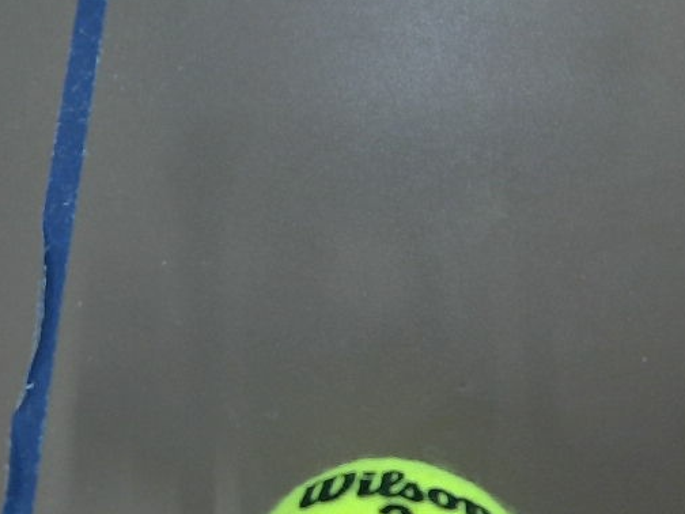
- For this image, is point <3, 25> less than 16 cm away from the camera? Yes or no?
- No
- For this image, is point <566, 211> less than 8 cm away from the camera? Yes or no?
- No
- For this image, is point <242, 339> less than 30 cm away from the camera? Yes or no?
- Yes
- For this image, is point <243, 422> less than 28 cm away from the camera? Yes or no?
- Yes
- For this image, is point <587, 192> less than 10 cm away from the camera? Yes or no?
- No
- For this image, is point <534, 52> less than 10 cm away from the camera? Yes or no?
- No
